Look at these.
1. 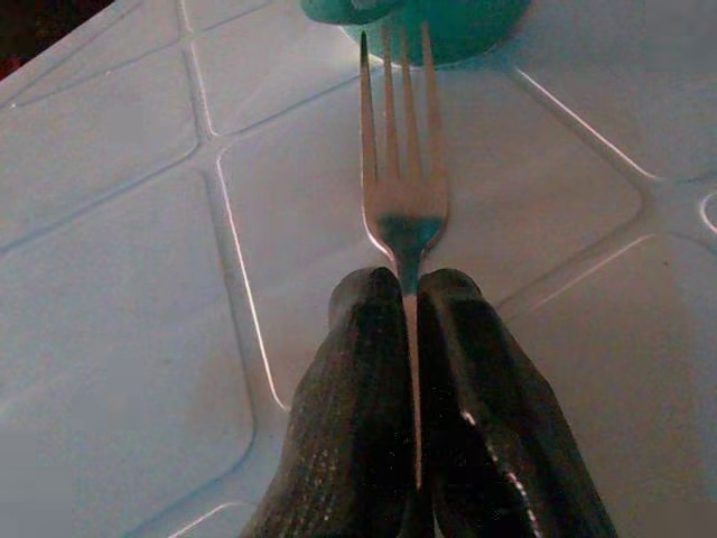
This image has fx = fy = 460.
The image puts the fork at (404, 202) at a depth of 5 in.
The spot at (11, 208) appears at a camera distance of 6 in.
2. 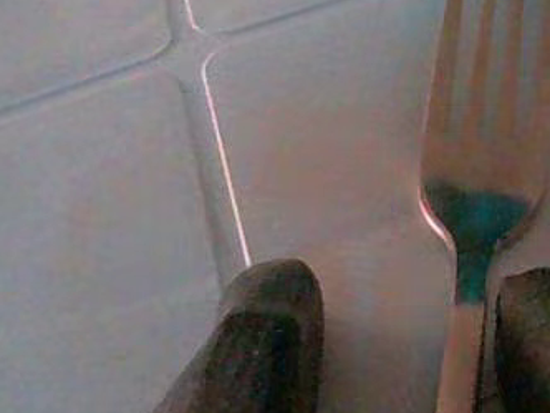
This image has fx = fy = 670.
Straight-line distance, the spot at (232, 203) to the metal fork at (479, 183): 2 in.
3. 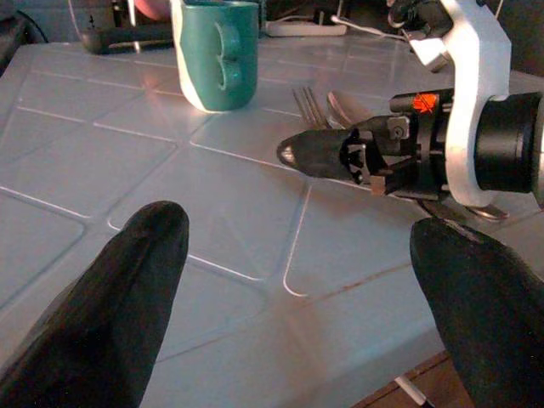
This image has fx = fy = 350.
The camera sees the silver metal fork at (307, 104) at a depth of 15 in.
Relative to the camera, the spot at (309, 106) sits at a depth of 14 in.
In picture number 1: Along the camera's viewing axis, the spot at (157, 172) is 6 in out.
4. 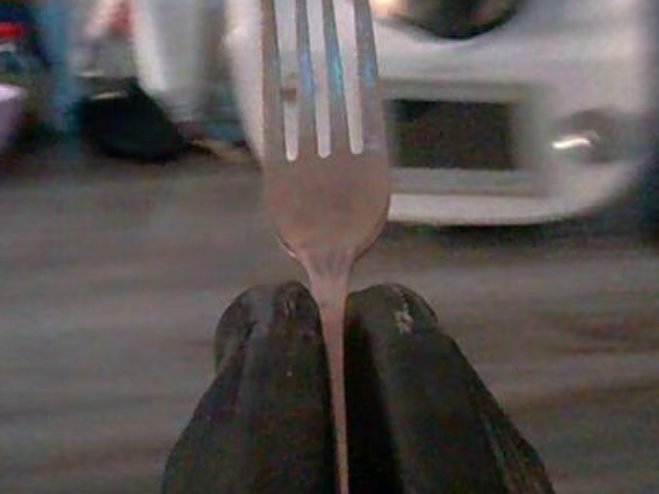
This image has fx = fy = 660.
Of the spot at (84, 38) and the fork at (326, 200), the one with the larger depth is the spot at (84, 38).
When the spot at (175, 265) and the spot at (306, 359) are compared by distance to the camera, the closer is the spot at (306, 359).
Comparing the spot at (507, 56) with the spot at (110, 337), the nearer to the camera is the spot at (110, 337).
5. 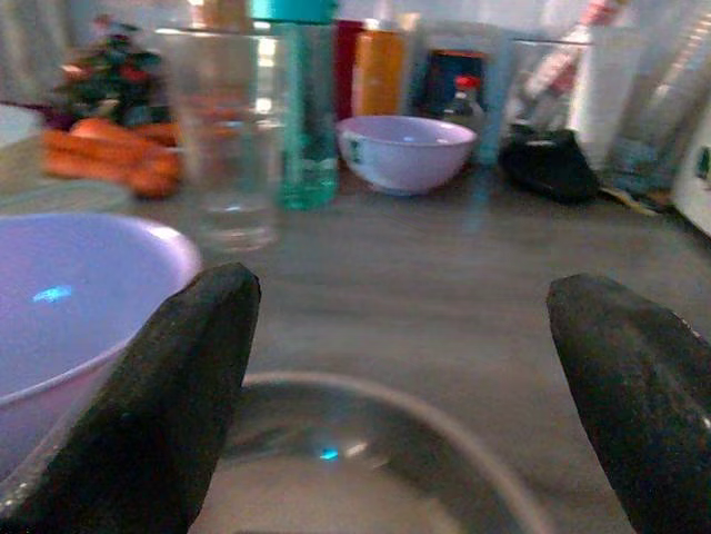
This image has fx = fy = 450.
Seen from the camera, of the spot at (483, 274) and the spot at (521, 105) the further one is the spot at (521, 105).
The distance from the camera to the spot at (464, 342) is 8 in.
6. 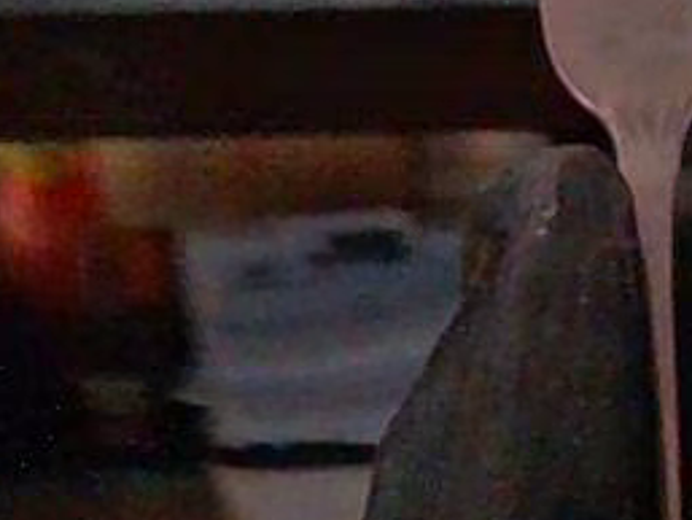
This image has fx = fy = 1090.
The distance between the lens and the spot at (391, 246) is 40 in.
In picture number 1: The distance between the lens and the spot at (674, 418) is 3 in.
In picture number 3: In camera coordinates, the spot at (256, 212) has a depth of 8 in.
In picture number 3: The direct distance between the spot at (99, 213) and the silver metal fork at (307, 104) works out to 10 in.
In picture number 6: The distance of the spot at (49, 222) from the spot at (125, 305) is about 4 in.
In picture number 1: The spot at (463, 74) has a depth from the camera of 6 in.
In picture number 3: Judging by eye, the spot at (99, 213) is 8 in from the camera.
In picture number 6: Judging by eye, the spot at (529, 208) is 3 in from the camera.
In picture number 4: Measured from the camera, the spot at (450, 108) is 17 in away.
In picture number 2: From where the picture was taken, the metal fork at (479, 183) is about 5 in away.
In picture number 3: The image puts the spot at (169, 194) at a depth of 9 in.
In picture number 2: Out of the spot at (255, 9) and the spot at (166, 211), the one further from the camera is the spot at (255, 9).
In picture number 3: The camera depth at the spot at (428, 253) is 4 in.
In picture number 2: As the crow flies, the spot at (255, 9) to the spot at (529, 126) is 3 in.
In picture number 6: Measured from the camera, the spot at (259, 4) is 18 in away.
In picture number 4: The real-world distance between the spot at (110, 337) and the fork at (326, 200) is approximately 8 in.
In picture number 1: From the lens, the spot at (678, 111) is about 5 in away.
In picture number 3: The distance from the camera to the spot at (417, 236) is 4 in.
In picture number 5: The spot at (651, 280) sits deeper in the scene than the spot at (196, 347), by 9 in.
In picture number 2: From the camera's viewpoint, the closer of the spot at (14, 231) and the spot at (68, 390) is the spot at (68, 390).
